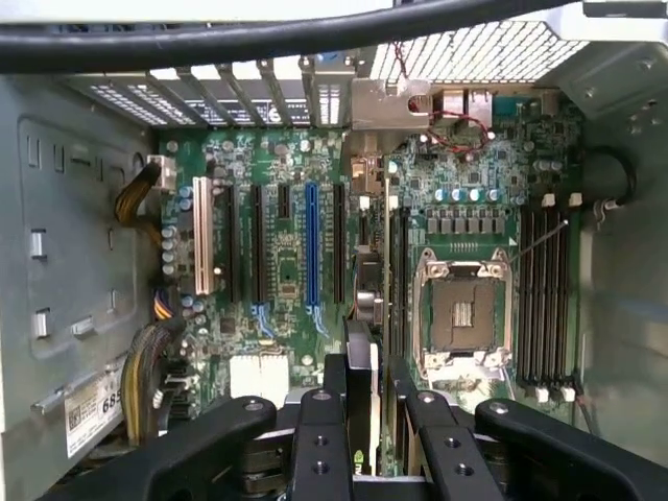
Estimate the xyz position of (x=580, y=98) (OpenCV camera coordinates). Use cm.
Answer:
(15.2, -9.6, 25.0)

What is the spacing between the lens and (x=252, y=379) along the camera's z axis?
316mm

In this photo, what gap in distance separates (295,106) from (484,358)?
23.1cm

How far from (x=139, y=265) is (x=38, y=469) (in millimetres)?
139

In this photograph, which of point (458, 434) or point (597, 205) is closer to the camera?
point (458, 434)

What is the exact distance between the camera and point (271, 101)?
24.9 centimetres

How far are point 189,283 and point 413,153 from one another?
197 mm

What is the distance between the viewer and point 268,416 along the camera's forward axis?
9.9 cm

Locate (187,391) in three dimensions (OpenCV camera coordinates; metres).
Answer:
(-0.114, 0.107, 0.319)

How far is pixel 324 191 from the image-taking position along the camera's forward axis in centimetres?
31.3

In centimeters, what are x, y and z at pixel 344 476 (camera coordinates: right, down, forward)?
(0.2, 4.0, 7.3)

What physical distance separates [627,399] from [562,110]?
0.688 ft

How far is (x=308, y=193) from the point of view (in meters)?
0.306

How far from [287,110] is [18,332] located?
190 millimetres

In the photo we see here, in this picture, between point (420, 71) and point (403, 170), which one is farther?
point (403, 170)

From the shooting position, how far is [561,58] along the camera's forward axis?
0.759ft

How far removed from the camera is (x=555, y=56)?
0.228m

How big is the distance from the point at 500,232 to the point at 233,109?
0.691ft

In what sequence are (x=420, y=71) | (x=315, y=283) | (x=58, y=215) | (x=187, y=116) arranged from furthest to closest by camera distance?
(x=315, y=283) → (x=187, y=116) → (x=420, y=71) → (x=58, y=215)

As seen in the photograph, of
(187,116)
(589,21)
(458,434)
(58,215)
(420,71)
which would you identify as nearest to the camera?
(458,434)

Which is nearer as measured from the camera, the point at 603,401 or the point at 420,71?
the point at 420,71

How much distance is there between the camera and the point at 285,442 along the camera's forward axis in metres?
0.099

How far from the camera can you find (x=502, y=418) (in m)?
0.099
